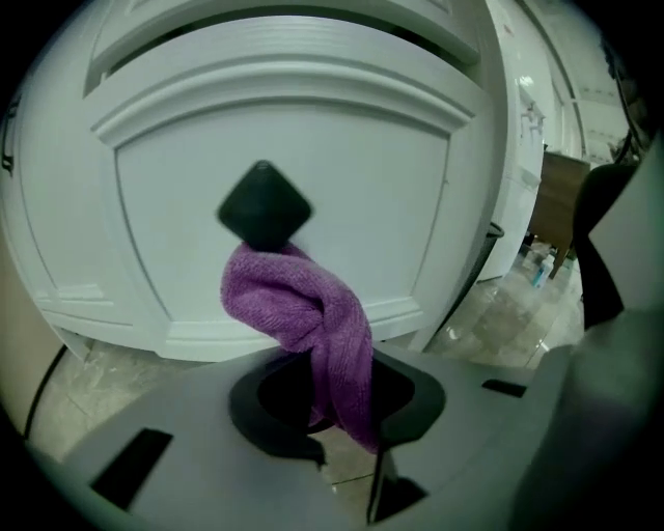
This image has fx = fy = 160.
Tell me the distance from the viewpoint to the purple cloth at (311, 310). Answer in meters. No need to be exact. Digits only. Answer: 0.09
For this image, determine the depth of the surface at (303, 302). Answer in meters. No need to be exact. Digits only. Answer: 0.09
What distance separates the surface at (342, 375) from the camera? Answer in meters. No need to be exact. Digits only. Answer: 0.07
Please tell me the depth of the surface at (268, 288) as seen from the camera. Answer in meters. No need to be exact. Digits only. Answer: 0.09
